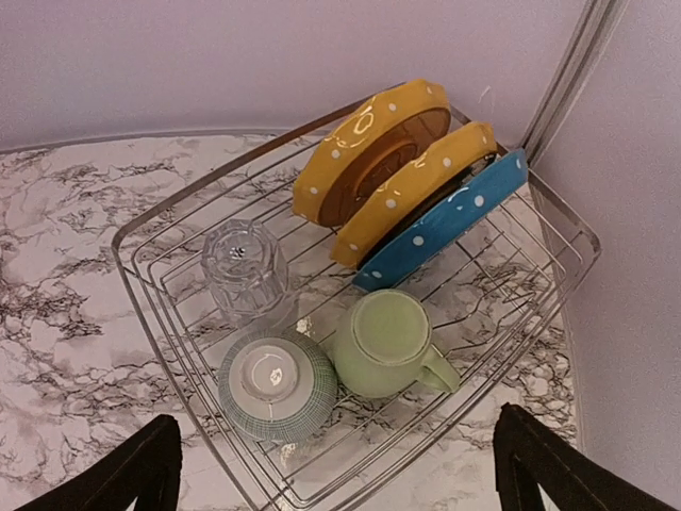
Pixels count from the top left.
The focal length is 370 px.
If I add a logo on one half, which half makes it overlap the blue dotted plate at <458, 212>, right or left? Right.
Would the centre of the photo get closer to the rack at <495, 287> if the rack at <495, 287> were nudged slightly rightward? No.
